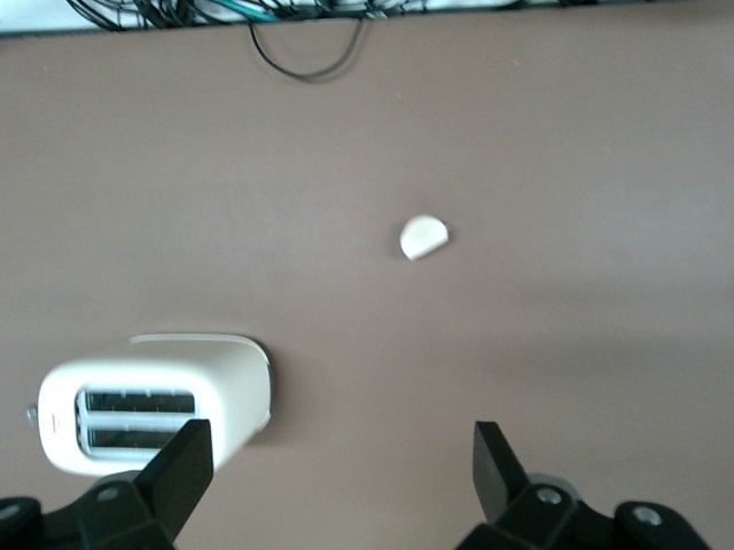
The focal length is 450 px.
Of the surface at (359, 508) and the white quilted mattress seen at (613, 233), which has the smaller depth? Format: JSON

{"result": null}

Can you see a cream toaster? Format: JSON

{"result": true}

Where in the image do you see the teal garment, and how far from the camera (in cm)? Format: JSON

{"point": null, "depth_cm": null}

